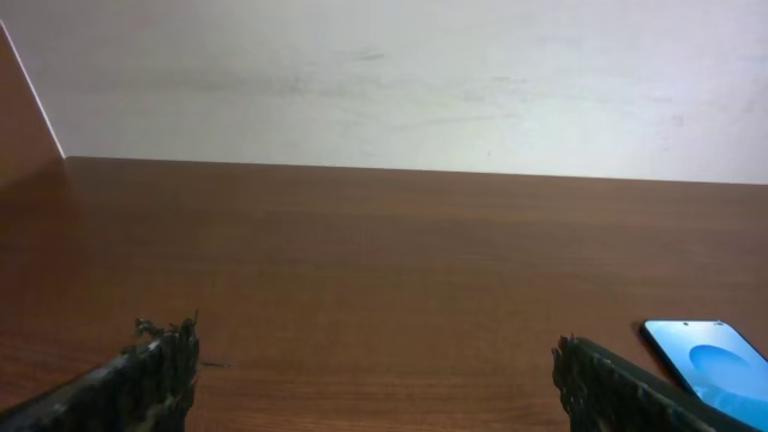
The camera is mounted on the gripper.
Question: Camera distance of the phone, in centimeters? Roughly is fine.
Answer: 30

Question: Q: in the end effector's frame, how should the end effector translate to align with the phone, in centimeters? Roughly is fine.
Answer: right: 25, down: 16

